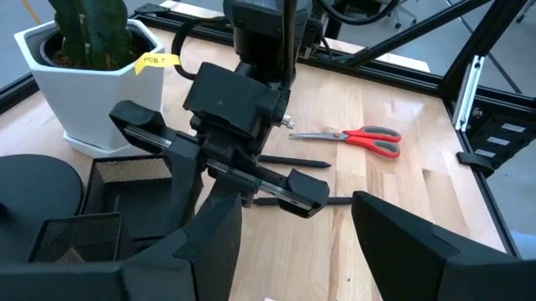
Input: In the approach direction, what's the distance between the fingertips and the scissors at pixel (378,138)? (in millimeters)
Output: 343
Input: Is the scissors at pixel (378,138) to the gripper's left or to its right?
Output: right
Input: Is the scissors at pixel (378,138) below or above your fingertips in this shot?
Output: above
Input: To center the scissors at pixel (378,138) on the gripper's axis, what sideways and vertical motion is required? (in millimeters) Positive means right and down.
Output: 172, 77
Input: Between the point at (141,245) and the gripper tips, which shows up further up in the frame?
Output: the gripper tips
